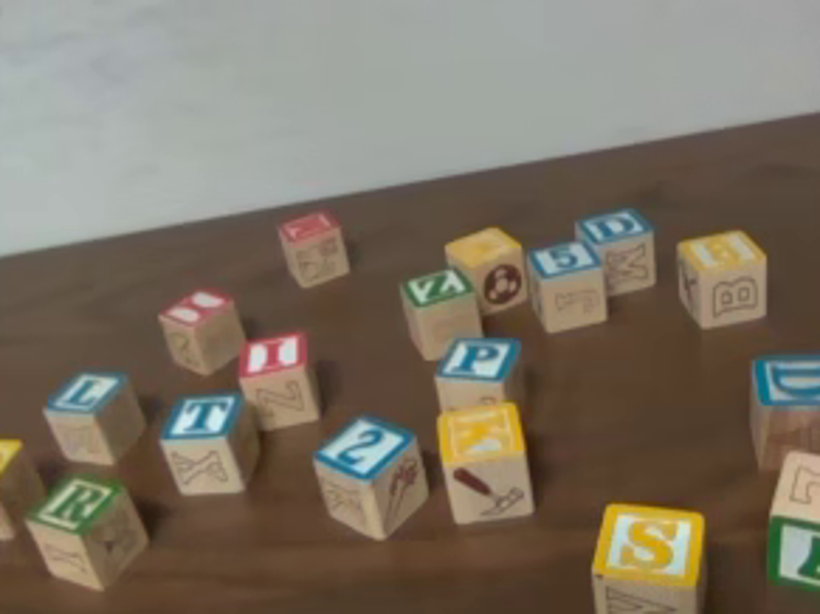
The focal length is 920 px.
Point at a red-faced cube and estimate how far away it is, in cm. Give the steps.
Location: (280, 384)
Endpoints: (268, 338), (287, 426)
Size in pixels = sqrt((287 - 268)^2 + (426 - 338)^2) = 90 px
Actual size ≈ 4.1 cm
Depth = focal length * actual size / size in pixels = 920 * 4.1 / 90 = 41.9 cm
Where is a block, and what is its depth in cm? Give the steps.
Location: (649, 570)
Endpoints: (592, 571), (707, 584)
Size in pixels = sqrt((707 - 592)^2 + (584 - 571)^2) = 116 px
Actual size ≈ 3.2 cm
Depth = focal length * actual size / size in pixels = 920 * 3.2 / 116 = 25.4 cm
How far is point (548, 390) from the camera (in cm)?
40.1
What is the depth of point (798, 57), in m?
0.569
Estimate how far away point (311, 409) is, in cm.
41.1
